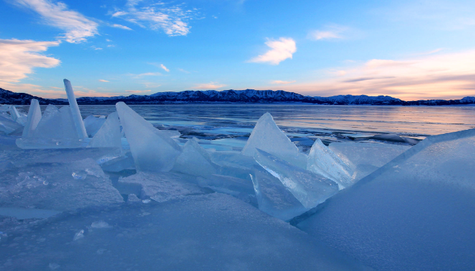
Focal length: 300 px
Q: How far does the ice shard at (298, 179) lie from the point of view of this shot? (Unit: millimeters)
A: The camera is 1599mm from the ice shard at (298, 179).
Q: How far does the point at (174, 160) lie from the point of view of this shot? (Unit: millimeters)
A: The camera is 2203mm from the point at (174, 160).
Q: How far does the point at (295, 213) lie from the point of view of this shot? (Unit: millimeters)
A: The camera is 1463mm from the point at (295, 213).
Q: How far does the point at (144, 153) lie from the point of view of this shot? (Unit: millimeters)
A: The camera is 2177mm from the point at (144, 153).
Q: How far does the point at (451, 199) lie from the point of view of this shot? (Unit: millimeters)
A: The camera is 1346mm from the point at (451, 199).
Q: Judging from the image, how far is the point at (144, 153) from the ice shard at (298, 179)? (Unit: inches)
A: It comes to 45.2in.
